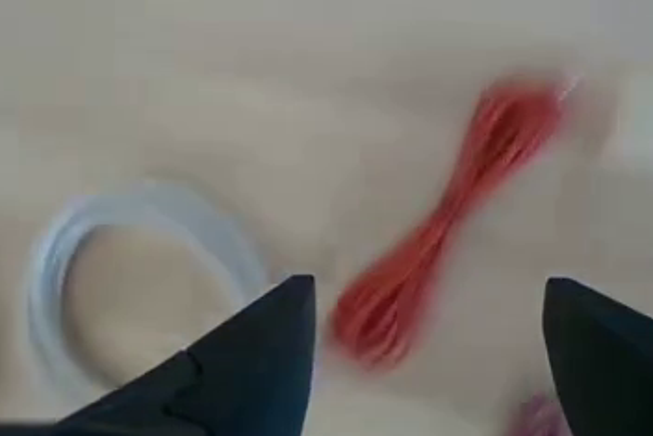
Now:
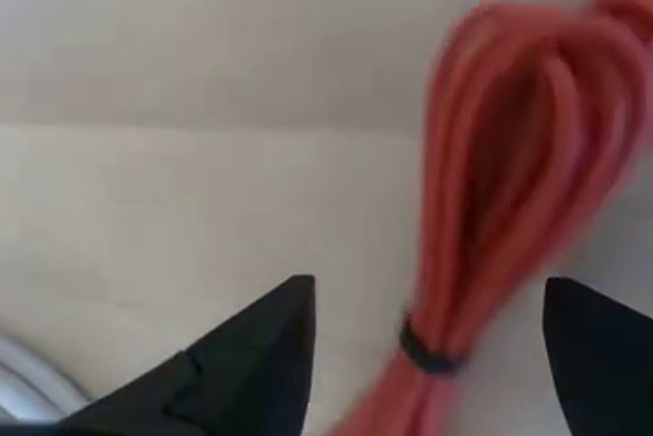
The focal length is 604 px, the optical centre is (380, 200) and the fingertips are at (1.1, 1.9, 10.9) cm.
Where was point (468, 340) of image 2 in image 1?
[469, 207]
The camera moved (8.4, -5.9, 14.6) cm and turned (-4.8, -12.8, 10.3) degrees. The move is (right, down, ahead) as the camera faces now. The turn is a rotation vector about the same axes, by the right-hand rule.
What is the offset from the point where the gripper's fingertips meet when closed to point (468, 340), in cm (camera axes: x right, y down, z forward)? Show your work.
In image 1: (469, 207)
Lens distortion: small
Without the rotation = (469, 207) rotated by (4.8, 12.8, -10.3) degrees = (609, 125)
Parallax in y = 125 − 340 = -215 px
Pixels from centre = 125 − 200 = -75 px
Depth = (focal length × move down − pixels from centre × move ahead) / parallax = (604 × (-5.9) − (-75) × 14.6) / (-215) = (-3563.6 − (-1095)) / (-215) = -2468.6 / (-215) = 11.5 cm
Right of the camera = (x − centre x) × depth / focal length = (468 − 380) × 11.5 / 604 = 1.7 cm
Down from the camera = (y − centre y) × depth / focal length = (340 − 200) × 11.5 / 604 = 2.7 cm
Offset = (right, down, depth) − fingertips = (1.7, 2.7, 11.5) − (1.1, 1.9, 10.9) = (0.6, 0.8, 0.6) cm
Between the fingers? yes
